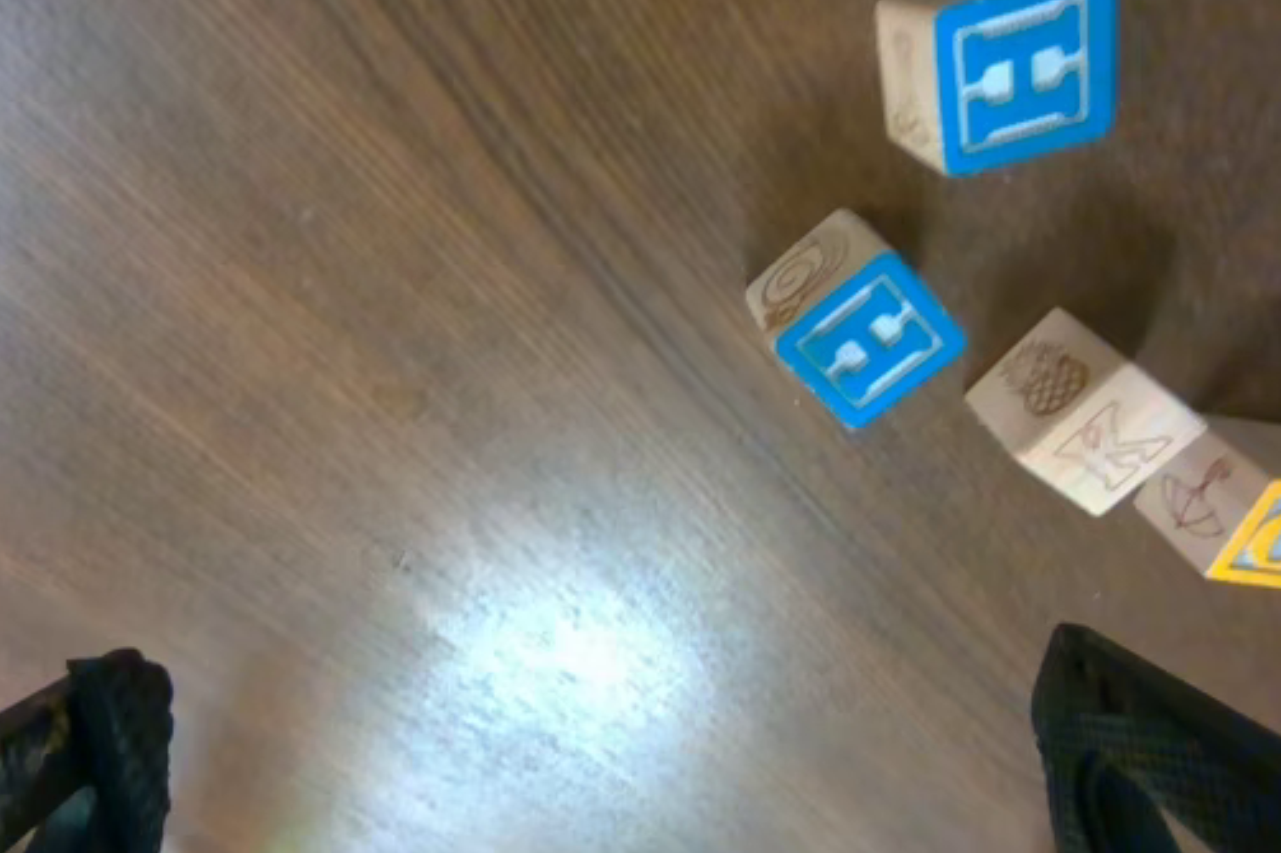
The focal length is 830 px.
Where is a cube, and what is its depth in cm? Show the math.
Position in the image: (1088, 421)
Endpoints: (1028, 467), (1133, 362)
Span in pixels = √((1133 − 1028)² + (467 − 362)²) = 148 px
Real span ≈ 3.0 cm
Distance from the camera = focal length × real span ÷ span in pixels = 830 × 3.0 ÷ 148 = 16.8 cm
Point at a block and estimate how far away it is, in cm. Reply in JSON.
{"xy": [997, 39], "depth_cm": 14.0}
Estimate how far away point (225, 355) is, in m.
0.203
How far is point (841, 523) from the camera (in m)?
0.229
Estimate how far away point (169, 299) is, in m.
0.196
